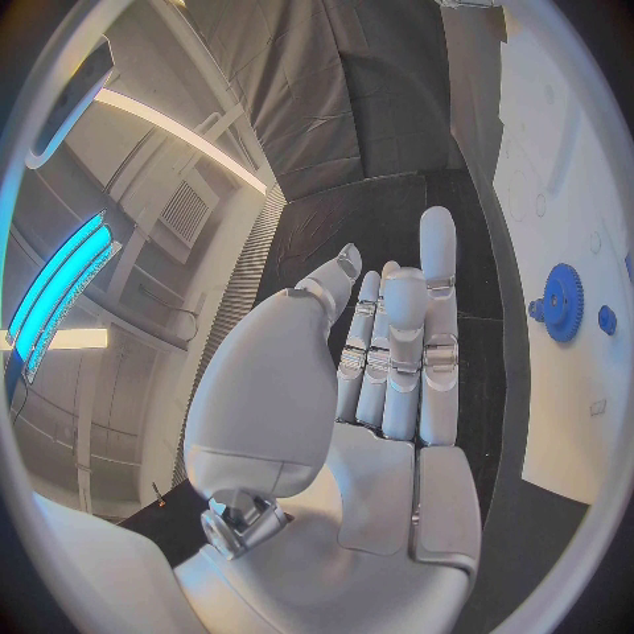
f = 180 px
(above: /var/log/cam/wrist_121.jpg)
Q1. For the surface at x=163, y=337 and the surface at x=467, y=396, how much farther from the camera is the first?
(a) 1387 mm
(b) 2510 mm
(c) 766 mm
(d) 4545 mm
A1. (c) 766 mm

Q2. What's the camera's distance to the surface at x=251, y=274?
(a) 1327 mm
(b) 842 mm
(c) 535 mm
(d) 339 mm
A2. (a) 1327 mm

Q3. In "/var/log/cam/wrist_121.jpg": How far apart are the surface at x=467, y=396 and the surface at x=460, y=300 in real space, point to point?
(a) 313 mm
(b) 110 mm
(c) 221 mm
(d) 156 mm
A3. (a) 313 mm

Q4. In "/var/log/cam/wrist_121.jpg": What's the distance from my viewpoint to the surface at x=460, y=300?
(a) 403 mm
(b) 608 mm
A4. (b) 608 mm

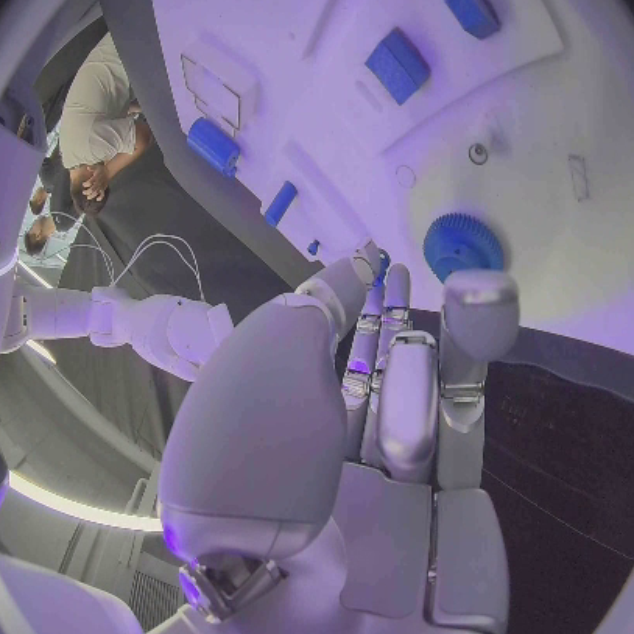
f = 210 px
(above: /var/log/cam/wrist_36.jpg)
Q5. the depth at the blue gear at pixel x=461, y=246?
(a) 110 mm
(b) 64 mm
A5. (a) 110 mm

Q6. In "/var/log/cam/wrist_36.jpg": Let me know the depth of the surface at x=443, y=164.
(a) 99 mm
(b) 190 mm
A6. (a) 99 mm

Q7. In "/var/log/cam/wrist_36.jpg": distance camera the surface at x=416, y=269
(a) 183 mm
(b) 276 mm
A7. (a) 183 mm

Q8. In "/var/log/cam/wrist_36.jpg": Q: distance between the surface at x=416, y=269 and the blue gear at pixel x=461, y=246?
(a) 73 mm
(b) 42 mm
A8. (a) 73 mm

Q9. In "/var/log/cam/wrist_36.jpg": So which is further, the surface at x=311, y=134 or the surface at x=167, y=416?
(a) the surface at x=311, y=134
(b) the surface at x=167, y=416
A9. (b) the surface at x=167, y=416

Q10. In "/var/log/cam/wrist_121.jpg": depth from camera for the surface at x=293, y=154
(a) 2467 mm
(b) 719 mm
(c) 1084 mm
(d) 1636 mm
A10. (c) 1084 mm

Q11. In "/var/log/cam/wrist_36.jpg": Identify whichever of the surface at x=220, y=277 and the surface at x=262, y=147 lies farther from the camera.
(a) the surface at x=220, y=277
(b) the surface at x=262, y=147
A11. (a) the surface at x=220, y=277

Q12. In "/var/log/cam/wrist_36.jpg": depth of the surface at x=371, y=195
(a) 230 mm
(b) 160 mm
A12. (b) 160 mm

